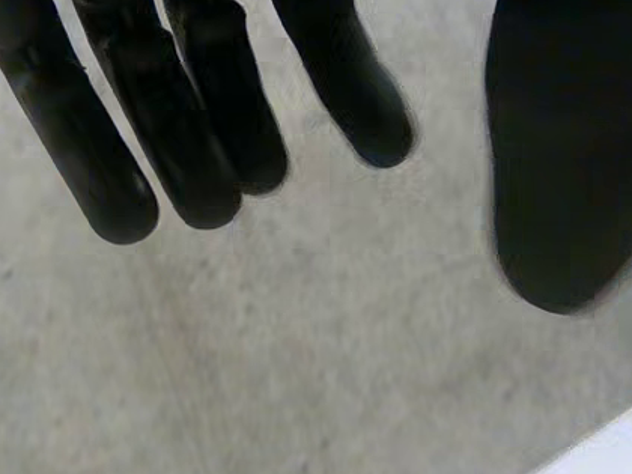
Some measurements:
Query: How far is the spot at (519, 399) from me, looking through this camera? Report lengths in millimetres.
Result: Close to 845 millimetres.
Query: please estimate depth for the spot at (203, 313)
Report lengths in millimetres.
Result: Estimated at 705 millimetres.
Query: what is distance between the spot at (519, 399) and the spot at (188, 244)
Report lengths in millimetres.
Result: About 510 millimetres, straight-line.
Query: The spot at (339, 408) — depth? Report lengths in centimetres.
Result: Close to 74.1 centimetres.
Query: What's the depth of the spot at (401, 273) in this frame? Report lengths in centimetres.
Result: Estimated at 82.2 centimetres.
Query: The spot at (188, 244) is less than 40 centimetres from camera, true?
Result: No.
